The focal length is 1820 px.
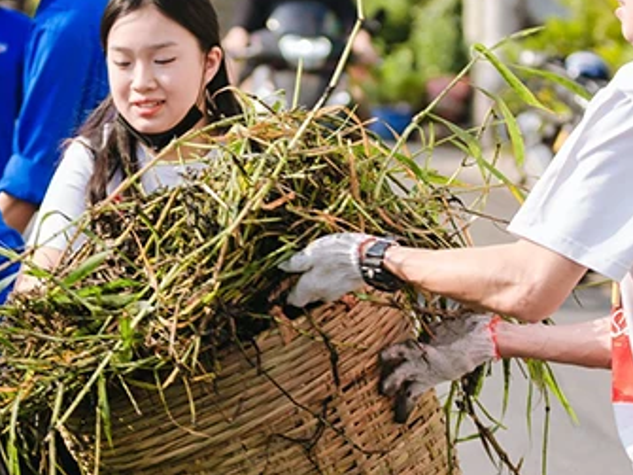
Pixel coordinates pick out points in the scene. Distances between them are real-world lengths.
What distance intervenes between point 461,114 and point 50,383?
43.8 feet

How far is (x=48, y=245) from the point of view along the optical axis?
3295 mm

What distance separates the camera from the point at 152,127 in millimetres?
3521

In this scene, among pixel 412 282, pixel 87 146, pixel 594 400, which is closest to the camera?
pixel 412 282

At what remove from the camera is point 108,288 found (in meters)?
2.94

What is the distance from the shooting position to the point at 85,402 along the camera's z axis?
114 inches

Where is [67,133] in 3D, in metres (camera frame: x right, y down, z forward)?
(-0.64, -0.27, 4.66)

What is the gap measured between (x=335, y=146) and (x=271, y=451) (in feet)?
1.73

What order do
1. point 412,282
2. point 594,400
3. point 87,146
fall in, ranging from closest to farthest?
point 412,282 < point 87,146 < point 594,400

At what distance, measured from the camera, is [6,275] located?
12.6ft

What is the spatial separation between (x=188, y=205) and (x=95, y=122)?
0.72 m

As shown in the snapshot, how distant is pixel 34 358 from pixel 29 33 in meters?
2.32

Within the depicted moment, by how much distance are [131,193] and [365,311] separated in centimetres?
46

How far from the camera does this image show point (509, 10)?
1399 centimetres

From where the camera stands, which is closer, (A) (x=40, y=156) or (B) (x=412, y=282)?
(B) (x=412, y=282)

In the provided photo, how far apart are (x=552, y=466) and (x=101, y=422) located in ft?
13.0

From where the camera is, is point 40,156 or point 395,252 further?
point 40,156

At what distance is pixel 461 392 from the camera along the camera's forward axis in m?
3.26

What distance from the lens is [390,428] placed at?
303 cm

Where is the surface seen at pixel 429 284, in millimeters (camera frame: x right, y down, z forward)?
(173, 72, 2801)

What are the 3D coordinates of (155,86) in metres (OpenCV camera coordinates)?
(-0.31, -0.29, 3.52)

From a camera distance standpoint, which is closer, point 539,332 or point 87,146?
point 539,332

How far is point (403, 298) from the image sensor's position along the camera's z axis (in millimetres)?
3028
